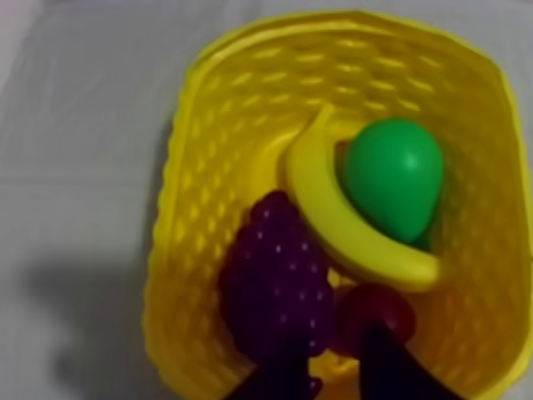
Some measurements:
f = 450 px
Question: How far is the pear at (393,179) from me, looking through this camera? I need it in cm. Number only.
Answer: 28.6

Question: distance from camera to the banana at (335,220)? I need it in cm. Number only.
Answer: 29.2

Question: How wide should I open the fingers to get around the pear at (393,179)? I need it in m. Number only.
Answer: 0.068

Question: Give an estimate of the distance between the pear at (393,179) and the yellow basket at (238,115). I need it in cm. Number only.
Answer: 11.5

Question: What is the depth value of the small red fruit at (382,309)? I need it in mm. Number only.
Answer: 270

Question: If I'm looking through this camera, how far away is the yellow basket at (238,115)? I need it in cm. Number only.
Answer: 30.1

